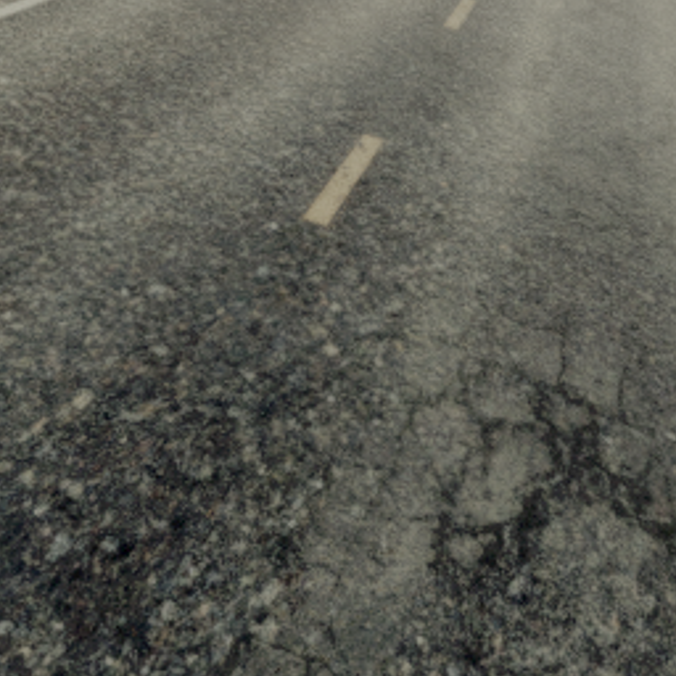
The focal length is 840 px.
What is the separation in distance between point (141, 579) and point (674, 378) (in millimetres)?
3636

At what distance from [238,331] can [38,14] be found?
5.13 m

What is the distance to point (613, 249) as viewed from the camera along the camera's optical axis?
664 centimetres

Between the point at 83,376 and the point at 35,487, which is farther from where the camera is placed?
the point at 83,376

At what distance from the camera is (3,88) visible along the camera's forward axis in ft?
22.2

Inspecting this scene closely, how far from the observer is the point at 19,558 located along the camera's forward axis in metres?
3.27

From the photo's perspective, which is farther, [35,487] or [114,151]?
[114,151]

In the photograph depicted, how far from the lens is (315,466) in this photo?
3971 millimetres

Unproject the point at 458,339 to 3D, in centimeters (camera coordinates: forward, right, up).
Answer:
(509, 75, -2)

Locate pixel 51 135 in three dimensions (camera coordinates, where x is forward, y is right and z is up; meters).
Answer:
(6.23, -1.96, 1.38)

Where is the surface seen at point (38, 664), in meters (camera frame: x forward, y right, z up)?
(2.93, -1.02, -1.13)

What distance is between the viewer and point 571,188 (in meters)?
7.43

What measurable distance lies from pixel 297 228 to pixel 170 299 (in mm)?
1261

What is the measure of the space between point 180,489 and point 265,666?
3.04 ft

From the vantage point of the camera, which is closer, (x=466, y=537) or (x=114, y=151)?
(x=466, y=537)

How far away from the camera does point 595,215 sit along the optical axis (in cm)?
709

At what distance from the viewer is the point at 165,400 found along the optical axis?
415 centimetres

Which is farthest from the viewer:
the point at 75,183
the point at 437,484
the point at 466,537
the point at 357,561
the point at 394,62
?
the point at 394,62

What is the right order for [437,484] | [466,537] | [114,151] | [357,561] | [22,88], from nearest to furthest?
[357,561], [466,537], [437,484], [114,151], [22,88]

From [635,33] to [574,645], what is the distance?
11.9 metres

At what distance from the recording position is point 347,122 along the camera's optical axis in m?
7.47

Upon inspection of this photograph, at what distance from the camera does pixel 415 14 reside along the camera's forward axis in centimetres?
1082

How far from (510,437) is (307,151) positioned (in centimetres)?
330
